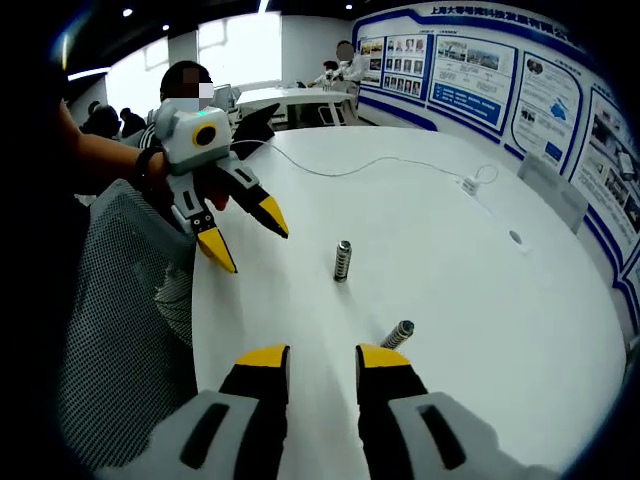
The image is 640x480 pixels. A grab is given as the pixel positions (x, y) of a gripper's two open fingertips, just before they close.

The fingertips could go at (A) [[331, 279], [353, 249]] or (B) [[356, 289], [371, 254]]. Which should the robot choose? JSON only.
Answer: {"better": "A", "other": "misses"}

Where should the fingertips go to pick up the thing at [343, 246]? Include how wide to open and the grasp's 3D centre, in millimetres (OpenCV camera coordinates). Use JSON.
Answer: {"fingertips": [[325, 261], [358, 266]], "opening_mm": 37, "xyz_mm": [20, 19, 232]}

